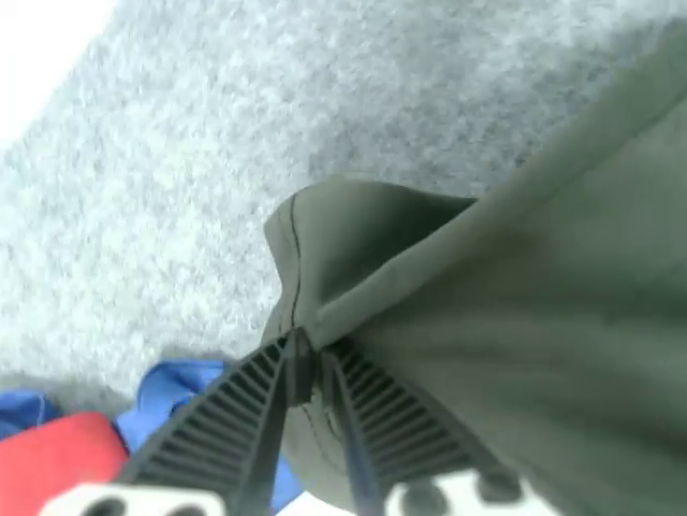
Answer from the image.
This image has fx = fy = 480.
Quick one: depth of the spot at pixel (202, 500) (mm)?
73 mm
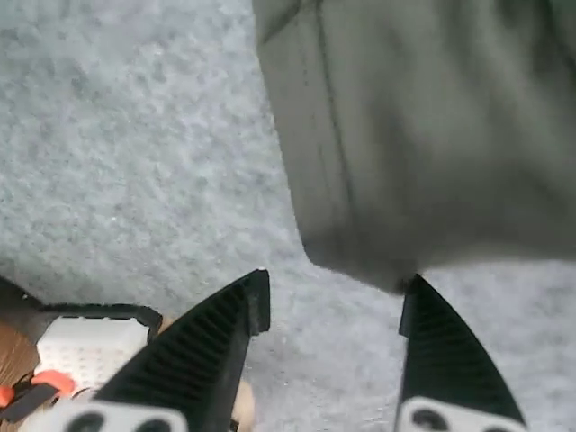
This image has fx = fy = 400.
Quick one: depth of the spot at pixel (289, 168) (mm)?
125 mm
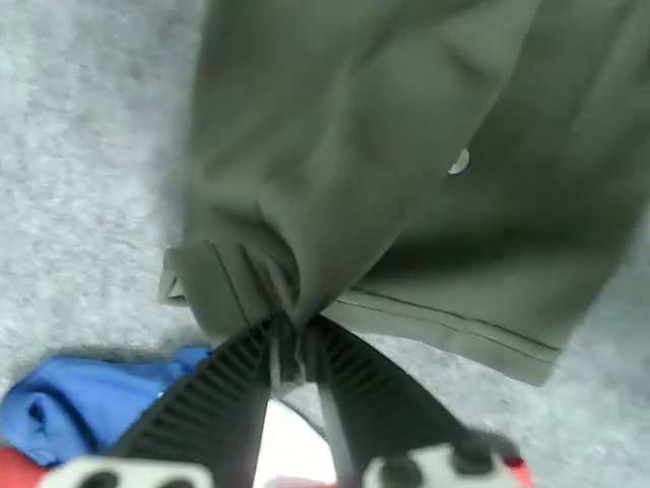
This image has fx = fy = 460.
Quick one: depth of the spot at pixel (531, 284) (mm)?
192 mm
